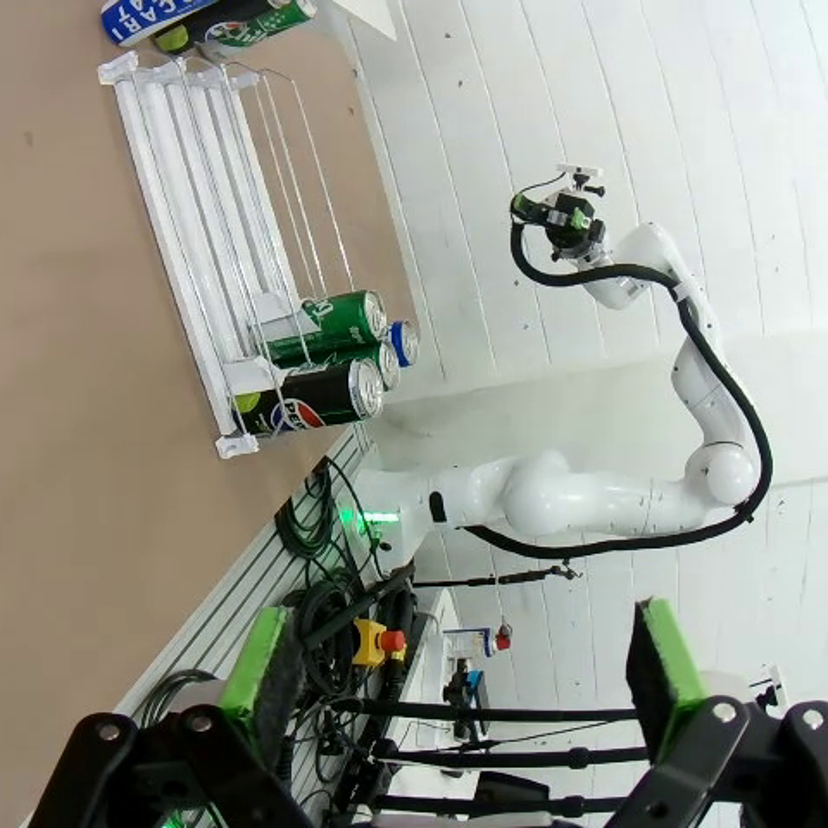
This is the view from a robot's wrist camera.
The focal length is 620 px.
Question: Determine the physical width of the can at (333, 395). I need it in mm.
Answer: around 53 mm

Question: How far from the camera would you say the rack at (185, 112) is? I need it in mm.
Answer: around 556 mm

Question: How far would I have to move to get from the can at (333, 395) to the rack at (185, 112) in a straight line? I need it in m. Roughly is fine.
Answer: around 0.33 m

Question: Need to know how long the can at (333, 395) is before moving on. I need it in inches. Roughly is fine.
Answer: around 5 in

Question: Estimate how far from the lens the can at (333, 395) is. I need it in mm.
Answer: around 529 mm

